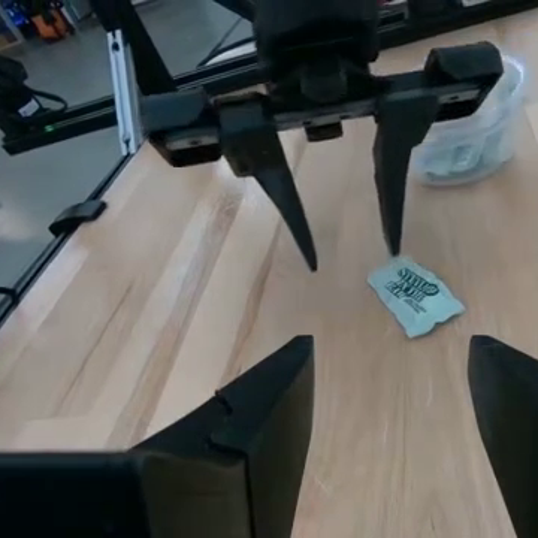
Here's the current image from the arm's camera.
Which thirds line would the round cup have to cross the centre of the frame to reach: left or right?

left

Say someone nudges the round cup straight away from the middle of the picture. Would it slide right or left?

right

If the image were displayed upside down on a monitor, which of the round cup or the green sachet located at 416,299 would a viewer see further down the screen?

the round cup

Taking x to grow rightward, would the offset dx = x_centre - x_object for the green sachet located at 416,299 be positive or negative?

negative

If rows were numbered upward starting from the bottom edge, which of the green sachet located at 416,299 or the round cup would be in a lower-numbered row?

the green sachet

